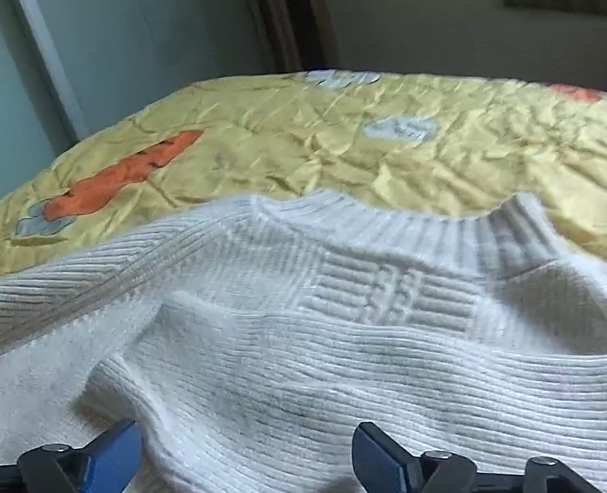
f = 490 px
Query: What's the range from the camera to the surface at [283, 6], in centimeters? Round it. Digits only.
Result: 120
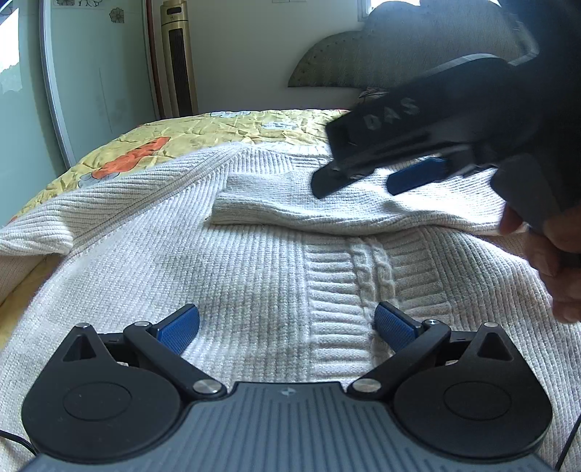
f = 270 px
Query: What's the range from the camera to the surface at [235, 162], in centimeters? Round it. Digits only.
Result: 31
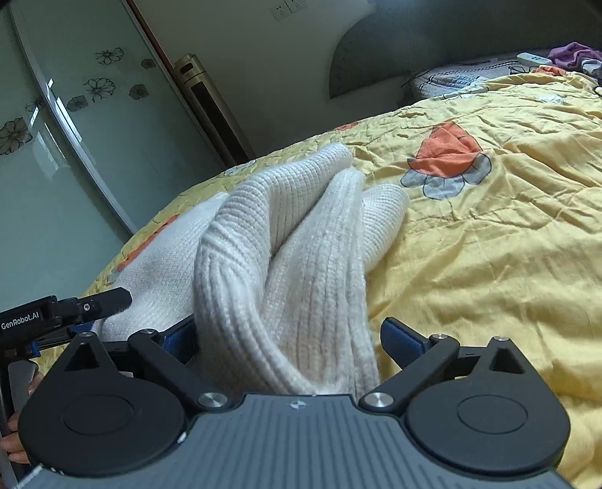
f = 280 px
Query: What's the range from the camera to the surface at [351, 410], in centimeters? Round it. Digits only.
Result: 5
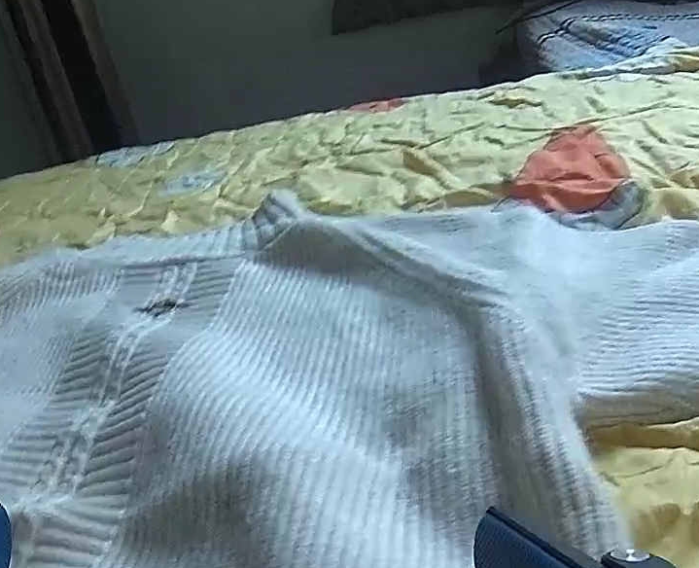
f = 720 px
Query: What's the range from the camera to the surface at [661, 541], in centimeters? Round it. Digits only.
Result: 21
